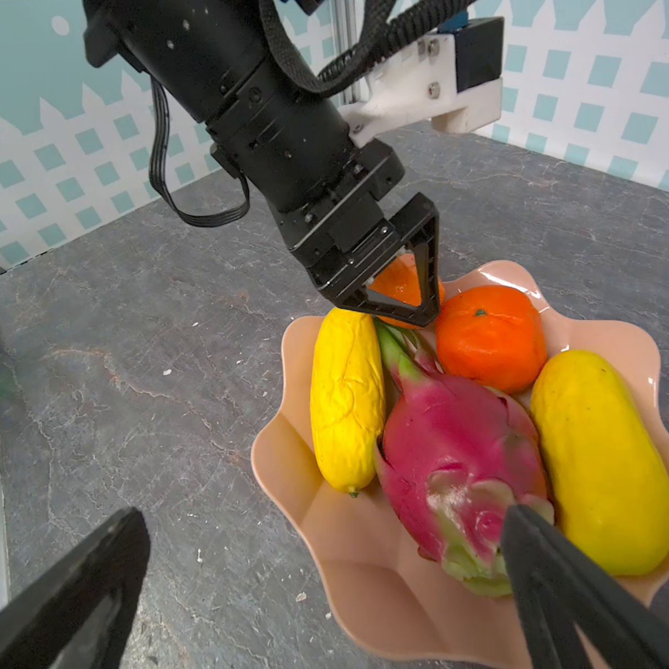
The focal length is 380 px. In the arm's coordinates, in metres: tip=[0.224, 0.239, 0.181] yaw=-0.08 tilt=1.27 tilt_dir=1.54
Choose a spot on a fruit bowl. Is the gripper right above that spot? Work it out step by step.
Fruit bowl: at (406, 611)
Going straight down, the gripper lands at: (354, 618)
Gap right in the picture ≈ 0.024 m
Gap up in the picture ≈ 0.004 m
Picture right, in the arm's axes = (cos(yaw), sin(yaw)) = (cos(-0.08), sin(-0.08)) = (0.997, -0.080)
Picture up, in the arm's axes = (-sin(yaw), cos(yaw)) = (0.080, 0.997)
Move = gap right * picture right + gap up * picture up = 0.024 * (0.997, -0.080) + 0.004 * (0.080, 0.997) = (0.024, 0.002) m
Goal = tip + move = (0.224, 0.239) + (0.024, 0.002) = (0.248, 0.241) m
Length of the move = sqrt(0.024^2 + 0.002^2) = 0.024 m
Lined up (within 0.02 m)? 0.024 >= 0.02, so no
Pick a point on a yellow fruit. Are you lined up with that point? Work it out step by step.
Yellow fruit: at (599, 454)
Going straight down, the gripper lands at: (354, 618)
Gap right in the picture ≈ 0.123 m
Gap up in the picture ≈ 0.053 m
Picture right, in the arm's axes = (cos(yaw), sin(yaw)) = (cos(-0.08), sin(-0.08)) = (0.997, -0.080)
Picture up, in the arm's axes = (-sin(yaw), cos(yaw)) = (0.080, 0.997)
Move = gap right * picture right + gap up * picture up = 0.123 * (0.997, -0.080) + 0.053 * (0.080, 0.997) = (0.127, 0.043) m
Goal = tip + move = (0.224, 0.239) + (0.127, 0.043) = (0.351, 0.282) m
Length of the move = sqrt(0.127^2 + 0.043^2) = 0.134 m
Lined up (within 0.02 m)? 0.134 >= 0.02, so no
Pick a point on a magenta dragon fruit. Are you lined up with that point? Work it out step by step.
Magenta dragon fruit: at (458, 463)
Going straight down, the gripper lands at: (354, 618)
Gap right in the picture ≈ 0.054 m
Gap up in the picture ≈ 0.049 m
Picture right, in the arm's axes = (cos(yaw), sin(yaw)) = (cos(-0.08), sin(-0.08)) = (0.997, -0.080)
Picture up, in the arm's axes = (-sin(yaw), cos(yaw)) = (0.080, 0.997)
Move = gap right * picture right + gap up * picture up = 0.054 * (0.997, -0.080) + 0.049 * (0.080, 0.997) = (0.058, 0.045) m
Goal = tip + move = (0.224, 0.239) + (0.058, 0.045) = (0.282, 0.284) m
Length of the move = sqrt(0.058^2 + 0.045^2) = 0.073 m
Lined up (within 0.02 m)? 0.073 >= 0.02, so no
